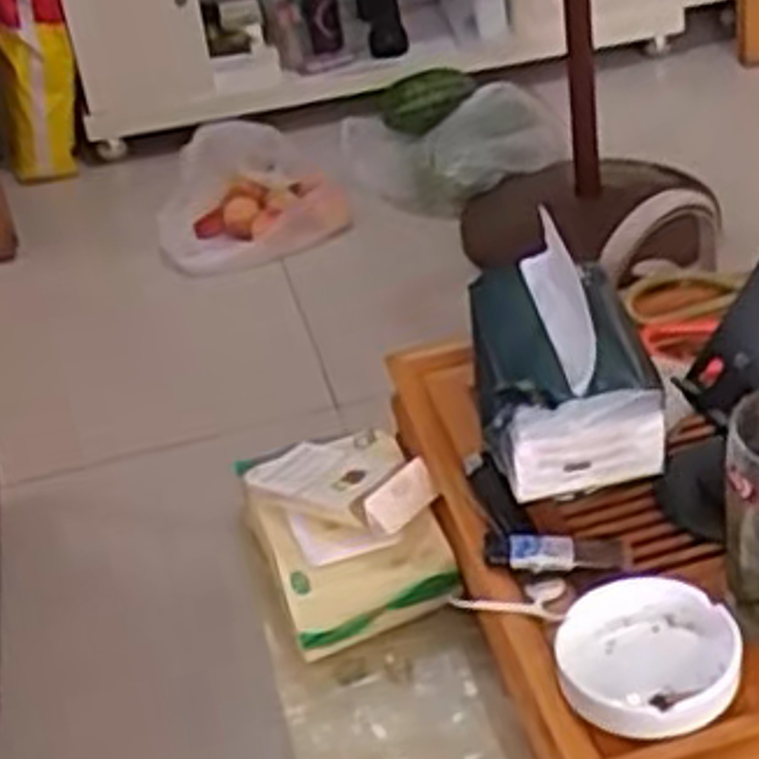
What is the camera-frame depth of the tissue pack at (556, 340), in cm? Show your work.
Opposite edges: (543, 210), (616, 486)
True span across the view ≈ 16.6 cm
Apparent span = √((616 − 543)² + (486 − 210)²) = 285 px
Focal length ≈ 1300 px
Depth = focal length × true span / apparent span = 1300 × 16.6 / 285 = 75.7 cm
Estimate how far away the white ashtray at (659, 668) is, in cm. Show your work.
Opposite edges: (553, 659), (743, 659)
True span across the view ≈ 9.2 cm
Apparent span = 743 − 553 = 190 px
Depth = focal length × true span / apparent span = 1300 × 9.2 / 190 = 62.9 cm
